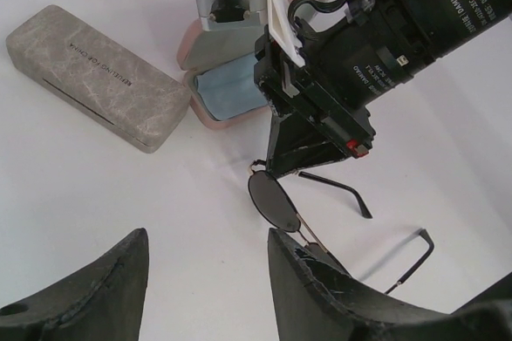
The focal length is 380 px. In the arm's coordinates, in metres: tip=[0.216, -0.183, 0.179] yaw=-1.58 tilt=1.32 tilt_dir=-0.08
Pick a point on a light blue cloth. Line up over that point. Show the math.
Light blue cloth: pixel (232, 97)
Going straight down, the gripper lands at: (158, 302)
Gap right in the image ~ 0.065 m
Gap up in the image ~ 0.209 m
Image right, in the arm's axes = (cos(yaw), sin(yaw)) = (cos(-1.58), sin(-1.58)) = (-0.009, -1.000)
Image up, in the arm's axes = (-sin(yaw), cos(yaw)) = (1.000, -0.009)
Move = gap right * image right + gap up * image up = 0.065 * (-0.009, -1.000) + 0.209 * (1.000, -0.009) = (0.208, -0.067) m
New position = tip + move = (0.216, -0.183) + (0.208, -0.067) = (0.424, -0.250) m
Length of the move = sqrt(0.208**2 + (-0.067)**2) = 0.219 m
Lined up to begin with (within 0.02 m)? 0.219 >= 0.02, so no
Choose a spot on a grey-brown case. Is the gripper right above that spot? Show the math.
Grey-brown case: pixel (80, 64)
Going straight down, the gripper lands at: (158, 302)
Gap right in the image ~ -0.082 m
Gap up in the image ~ 0.194 m
Image right, in the arm's axes = (cos(yaw), sin(yaw)) = (cos(-1.58), sin(-1.58)) = (-0.009, -1.000)
Image up, in the arm's axes = (-sin(yaw), cos(yaw)) = (1.000, -0.009)
Move = gap right * image right + gap up * image up = -0.082 * (-0.009, -1.000) + 0.194 * (1.000, -0.009) = (0.195, 0.080) m
New position = tip + move = (0.216, -0.183) + (0.195, 0.080) = (0.411, -0.103) m
Length of the move = sqrt(0.195**2 + 0.080**2) = 0.211 m
Lined up (within 0.02 m)? 0.211 >= 0.02, so no
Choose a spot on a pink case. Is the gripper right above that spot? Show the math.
Pink case: pixel (229, 44)
Going straight down, the gripper lands at: (158, 302)
Gap right in the image ~ 0.051 m
Gap up in the image ~ 0.235 m
Image right, in the arm's axes = (cos(yaw), sin(yaw)) = (cos(-1.58), sin(-1.58)) = (-0.009, -1.000)
Image up, in the arm's axes = (-sin(yaw), cos(yaw)) = (1.000, -0.009)
Move = gap right * image right + gap up * image up = 0.051 * (-0.009, -1.000) + 0.235 * (1.000, -0.009) = (0.235, -0.053) m
New position = tip + move = (0.216, -0.183) + (0.235, -0.053) = (0.451, -0.236) m
Length of the move = sqrt(0.235**2 + (-0.053)**2) = 0.241 m
Lined up (within 0.02 m)? 0.241 >= 0.02, so no
